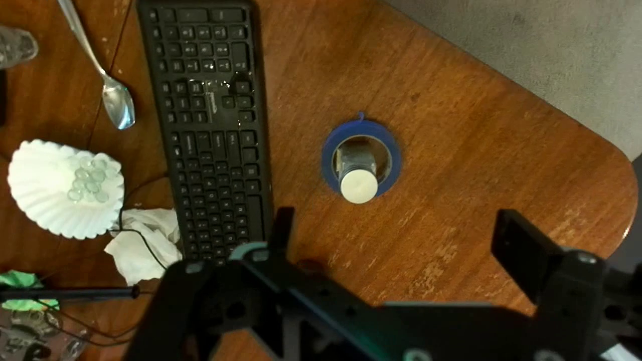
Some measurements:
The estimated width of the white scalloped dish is 15 cm.
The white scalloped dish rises 5 cm from the table.
